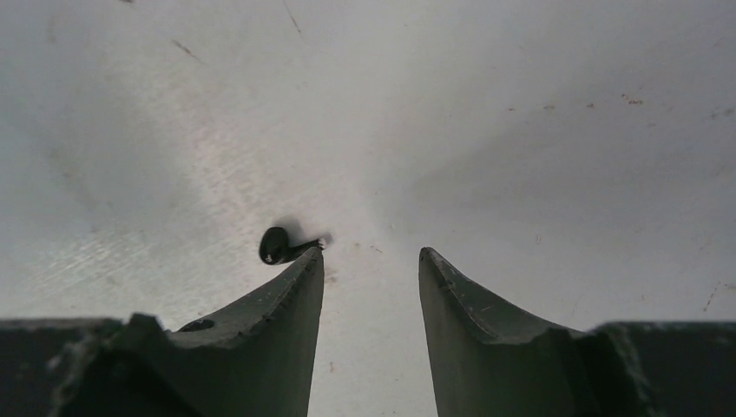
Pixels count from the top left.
- 3D distance between the spot at (548, 249) and the spot at (50, 96): 25 centimeters.
- depth of the spot at (238, 78): 16 centimeters.
- farther target (the spot at (593, 208), the spot at (162, 301)): The spot at (162, 301).
- the spot at (162, 301) to the spot at (593, 208) dist: 22 centimeters.
- distance from the spot at (228, 115) to the spot at (53, 64): 9 centimeters.
- the spot at (228, 115) z-depth: 17 centimeters.
- viewer distance to the spot at (50, 96): 18 centimeters.
- camera range to the spot at (53, 64): 17 centimeters.
